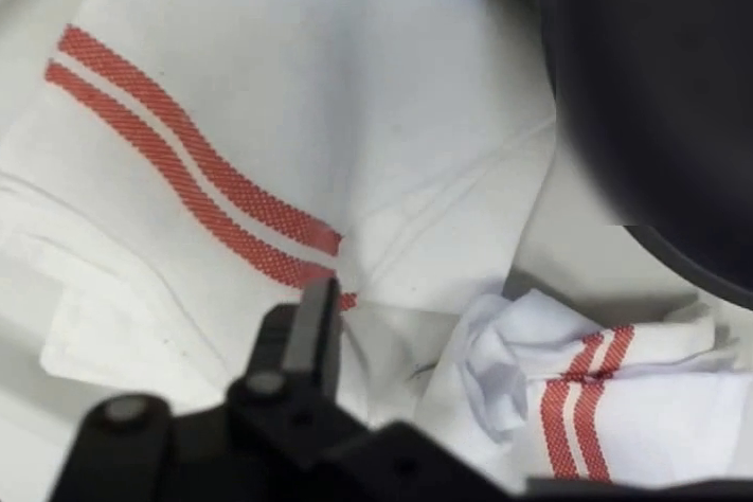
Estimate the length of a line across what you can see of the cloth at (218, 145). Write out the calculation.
Real size ≈ 18.9 cm
Opposite edges: (48, 63), (501, 282)
Size in pixels = sqrt((501 - 48)^2 + (282 - 63)^2) = 503 px
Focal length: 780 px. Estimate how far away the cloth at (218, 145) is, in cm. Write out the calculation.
Depth = focal length * real size / size in pixels = 780 * 18.9 / 503 = 29.3 cm
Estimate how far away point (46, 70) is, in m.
0.251
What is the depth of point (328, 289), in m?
0.148
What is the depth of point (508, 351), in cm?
29.6
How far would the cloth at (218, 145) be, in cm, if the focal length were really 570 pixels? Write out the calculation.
Depth = focal length * real size / size in pixels = 570 * 18.9 / 503 = 21.4 cm
